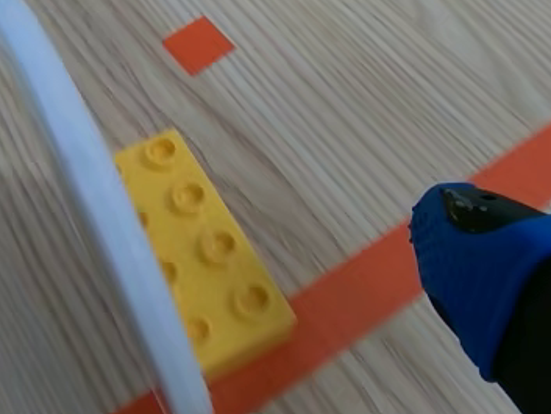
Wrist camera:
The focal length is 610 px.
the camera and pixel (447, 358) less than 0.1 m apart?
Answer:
No
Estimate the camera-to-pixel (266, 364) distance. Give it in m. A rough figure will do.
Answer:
0.16 m
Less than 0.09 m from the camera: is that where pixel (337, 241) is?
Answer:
No
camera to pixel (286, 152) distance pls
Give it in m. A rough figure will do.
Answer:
0.19 m
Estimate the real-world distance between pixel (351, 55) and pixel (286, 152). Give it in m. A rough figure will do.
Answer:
0.05 m
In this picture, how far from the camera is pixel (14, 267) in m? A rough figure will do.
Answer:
0.17 m
